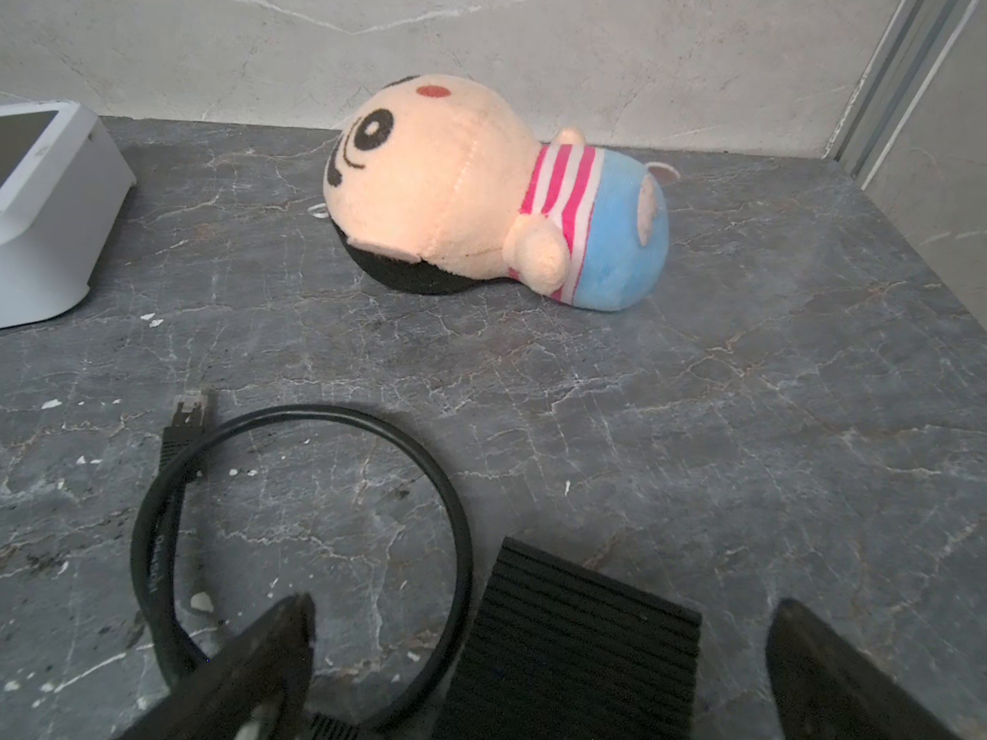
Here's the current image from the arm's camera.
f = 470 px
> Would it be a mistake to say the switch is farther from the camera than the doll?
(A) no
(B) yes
(B)
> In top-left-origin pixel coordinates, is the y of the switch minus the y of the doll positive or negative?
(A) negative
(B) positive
(B)
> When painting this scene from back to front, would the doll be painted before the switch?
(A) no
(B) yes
(B)
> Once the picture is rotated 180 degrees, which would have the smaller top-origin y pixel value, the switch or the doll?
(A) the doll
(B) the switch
(B)
